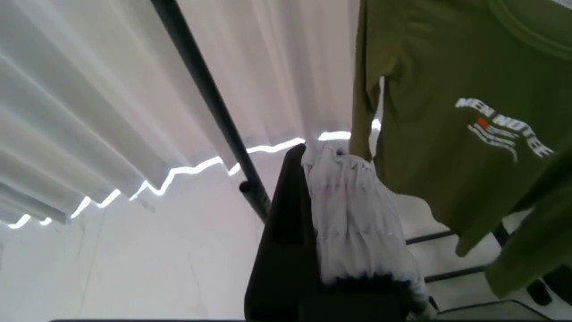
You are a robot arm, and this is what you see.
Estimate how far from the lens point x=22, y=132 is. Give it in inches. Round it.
42 inches
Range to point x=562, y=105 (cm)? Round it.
32 centimeters
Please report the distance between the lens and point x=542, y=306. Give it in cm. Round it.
91 centimeters
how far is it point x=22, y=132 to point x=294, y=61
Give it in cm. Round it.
105 centimeters
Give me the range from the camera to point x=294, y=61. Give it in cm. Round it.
109 centimeters
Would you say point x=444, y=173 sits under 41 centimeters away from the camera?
No
